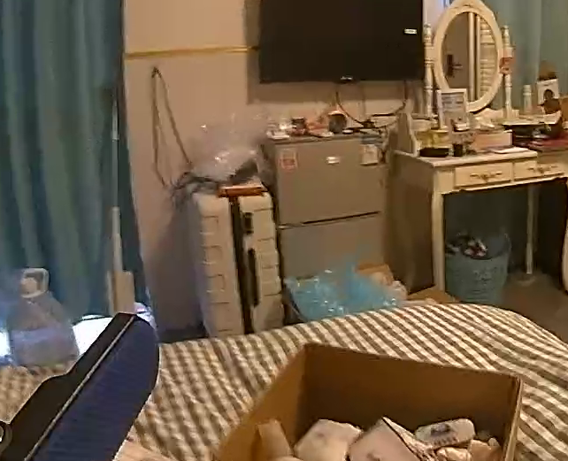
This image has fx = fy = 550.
### Tell me how far into the scene the small fridge near (326, 207) sits, measured from the camera.
About 1.97 m.

### Determine the distance from the blue basket near (477, 263) to the checked blanket near (230, 381).
About 1.64 m.

### Distance of the spot at pixel (361, 124) relative to the dressing table near (487, 177)?
About 0.55 m.

### Depth check: which is nearer the camera, the checked blanket near (230, 381) or the blue basket near (477, 263)?
The checked blanket.

### From where this photo was taken, how far away is the spot at pixel (216, 57)?
About 2.11 m.

### I want to know how far the dressing table near (487, 177) is from the camera.
About 2.02 m.

